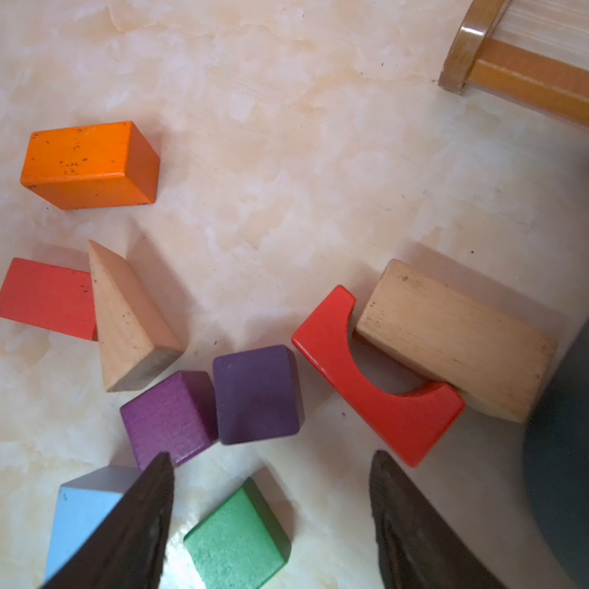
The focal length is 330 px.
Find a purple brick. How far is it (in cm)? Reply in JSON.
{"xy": [169, 418], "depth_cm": 12.6}
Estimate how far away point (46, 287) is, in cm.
16.5
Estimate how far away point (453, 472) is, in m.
0.130
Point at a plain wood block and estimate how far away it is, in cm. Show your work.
Position in the image: (453, 338)
Edge pixels: (437, 379), (476, 301)
Apparent size = √((476 - 437)² + (379 - 301)²) = 87 px
Real size ≈ 3.0 cm
Distance = focal length × real size / apparent size = 330 × 3.0 / 87 = 11.4 cm
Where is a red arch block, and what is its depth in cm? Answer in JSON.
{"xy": [411, 420], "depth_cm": 11.3}
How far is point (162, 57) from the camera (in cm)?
21.0
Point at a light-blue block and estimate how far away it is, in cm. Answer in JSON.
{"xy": [90, 495], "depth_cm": 12.3}
